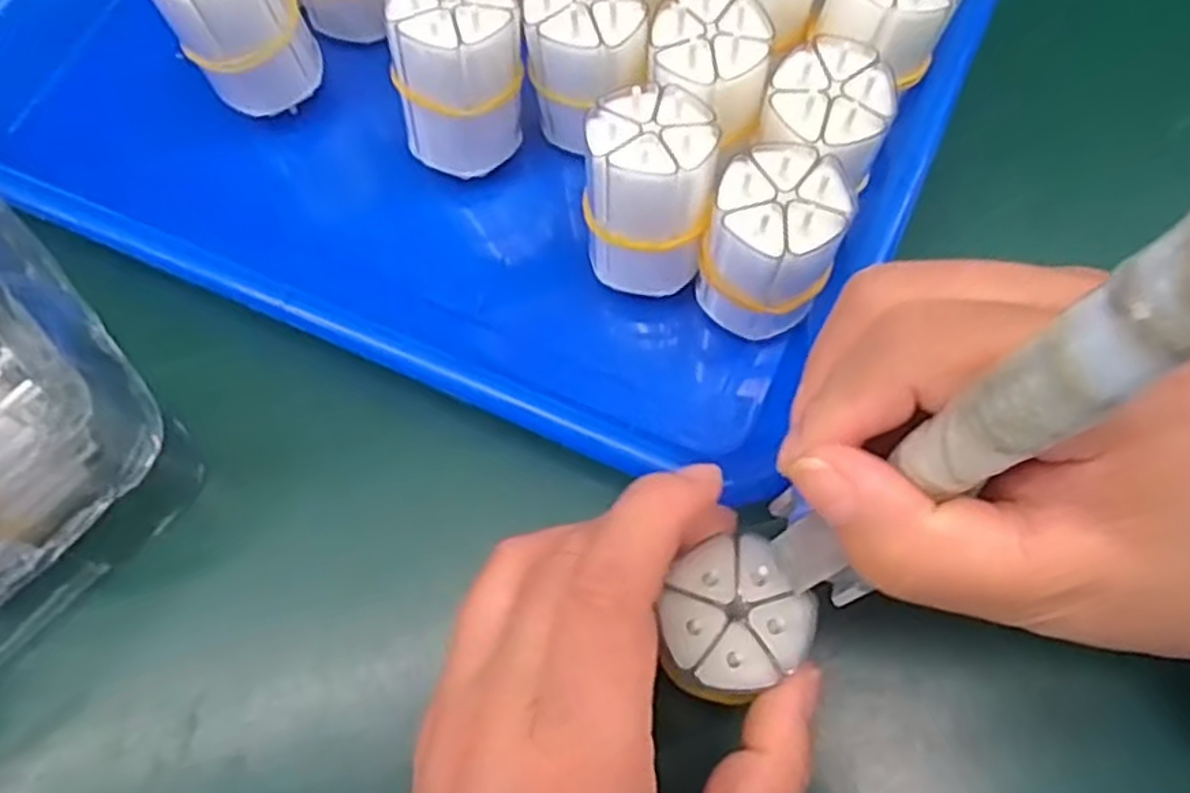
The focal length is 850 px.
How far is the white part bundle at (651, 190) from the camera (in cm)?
27.0
